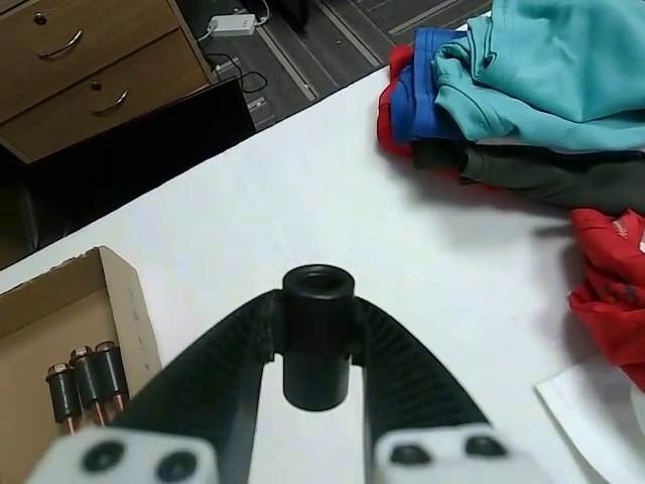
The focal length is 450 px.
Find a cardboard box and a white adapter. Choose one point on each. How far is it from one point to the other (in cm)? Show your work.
Cardboard box: pixel (88, 303), depth ≈ 40.7 cm
White adapter: pixel (223, 25), depth ≈ 165.4 cm
Offset in the image plane ≈ 85.7 cm
Depth offset = 165.4 - 40.7 = 124.7 cm
Total distance = sqrt(offset in the image plane^2 + depth offset^2) = sqrt(85.7^2 + 124.7^2) = 151.3 cm
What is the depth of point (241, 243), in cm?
40.8
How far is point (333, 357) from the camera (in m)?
0.14
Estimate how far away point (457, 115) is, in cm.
32.7
